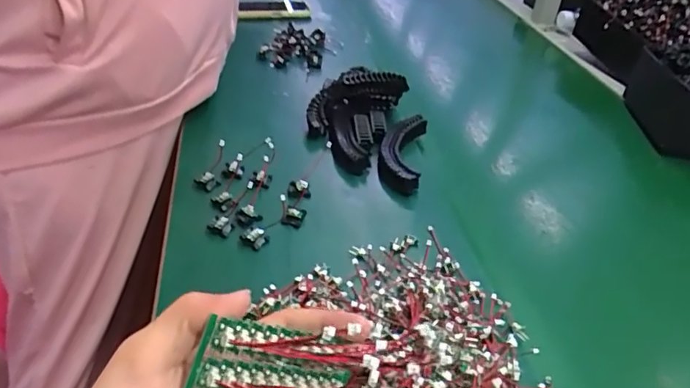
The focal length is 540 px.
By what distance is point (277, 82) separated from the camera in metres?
0.84

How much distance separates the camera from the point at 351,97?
2.341ft

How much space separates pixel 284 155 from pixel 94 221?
0.25 m

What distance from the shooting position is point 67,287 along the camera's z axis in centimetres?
68.1

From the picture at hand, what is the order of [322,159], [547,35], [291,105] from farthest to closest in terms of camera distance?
[547,35], [291,105], [322,159]

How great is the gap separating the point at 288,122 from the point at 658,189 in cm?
54.0

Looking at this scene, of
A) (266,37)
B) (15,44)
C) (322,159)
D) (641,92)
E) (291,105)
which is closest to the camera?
(15,44)

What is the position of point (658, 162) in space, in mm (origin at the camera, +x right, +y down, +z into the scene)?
(439, -44, 759)

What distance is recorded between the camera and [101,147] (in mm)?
609

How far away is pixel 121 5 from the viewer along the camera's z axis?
21.47 inches

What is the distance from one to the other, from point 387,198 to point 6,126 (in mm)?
421

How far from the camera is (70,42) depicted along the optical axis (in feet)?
1.75

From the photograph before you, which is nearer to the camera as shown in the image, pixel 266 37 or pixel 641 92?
pixel 641 92

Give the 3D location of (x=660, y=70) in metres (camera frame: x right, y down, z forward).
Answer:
(0.478, -0.187, 0.819)

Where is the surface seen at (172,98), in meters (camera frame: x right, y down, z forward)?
(-0.205, -0.113, 0.633)

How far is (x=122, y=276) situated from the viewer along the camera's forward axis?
2.369 feet

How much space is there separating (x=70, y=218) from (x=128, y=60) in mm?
214

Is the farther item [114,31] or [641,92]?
[641,92]

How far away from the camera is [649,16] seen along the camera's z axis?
934 mm

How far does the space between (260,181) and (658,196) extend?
0.58 m

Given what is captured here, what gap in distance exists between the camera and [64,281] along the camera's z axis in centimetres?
67.7

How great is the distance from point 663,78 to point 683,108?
0.06m
